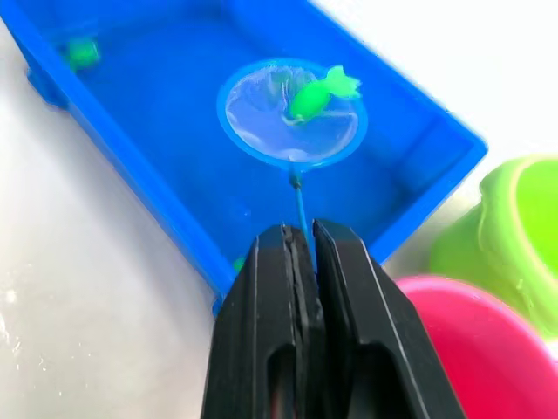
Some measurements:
Find a green fish and give the pixel. If it isn't there, say 'None'.
Answer:
x=322, y=92
